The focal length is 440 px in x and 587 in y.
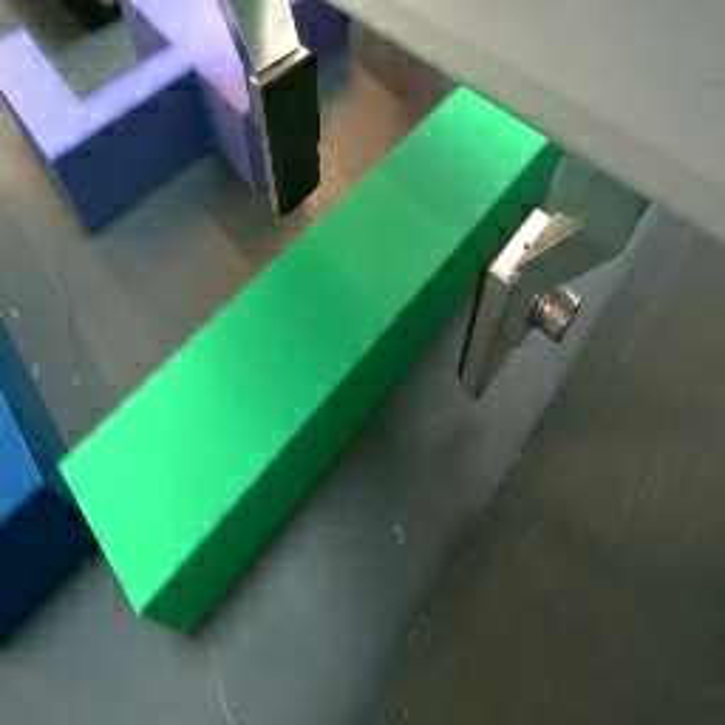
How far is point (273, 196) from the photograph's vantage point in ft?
0.558

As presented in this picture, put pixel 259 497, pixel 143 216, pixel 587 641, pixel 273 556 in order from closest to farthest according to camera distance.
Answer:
pixel 587 641
pixel 259 497
pixel 273 556
pixel 143 216

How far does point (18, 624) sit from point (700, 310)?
0.215 metres

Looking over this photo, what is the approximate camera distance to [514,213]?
0.166 metres

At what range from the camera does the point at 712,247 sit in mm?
149

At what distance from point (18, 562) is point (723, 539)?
166mm

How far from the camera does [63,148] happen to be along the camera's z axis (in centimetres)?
16.2

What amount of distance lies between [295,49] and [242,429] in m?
0.104

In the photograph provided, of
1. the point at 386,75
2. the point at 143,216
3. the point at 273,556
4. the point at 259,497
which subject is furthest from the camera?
the point at 386,75

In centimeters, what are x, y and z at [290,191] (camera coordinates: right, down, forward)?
(-2.5, -5.0, 17.2)

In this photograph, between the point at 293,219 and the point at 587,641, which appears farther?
the point at 293,219

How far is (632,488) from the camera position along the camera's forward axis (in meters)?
0.108

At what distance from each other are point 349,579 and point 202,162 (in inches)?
6.05

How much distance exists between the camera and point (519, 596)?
0.356ft

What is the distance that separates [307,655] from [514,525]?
0.214 feet

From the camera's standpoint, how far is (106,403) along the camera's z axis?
15.6 cm

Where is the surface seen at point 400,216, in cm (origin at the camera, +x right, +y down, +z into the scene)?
(1.5, -3.5, 14.3)

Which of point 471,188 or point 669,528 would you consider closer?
point 669,528

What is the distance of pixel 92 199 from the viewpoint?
17.9 cm

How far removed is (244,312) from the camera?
12.8cm

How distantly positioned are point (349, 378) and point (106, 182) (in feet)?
0.423

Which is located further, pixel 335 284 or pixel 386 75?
pixel 386 75

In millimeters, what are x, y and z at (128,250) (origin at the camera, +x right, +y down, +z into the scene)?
(-94, -35, 183)
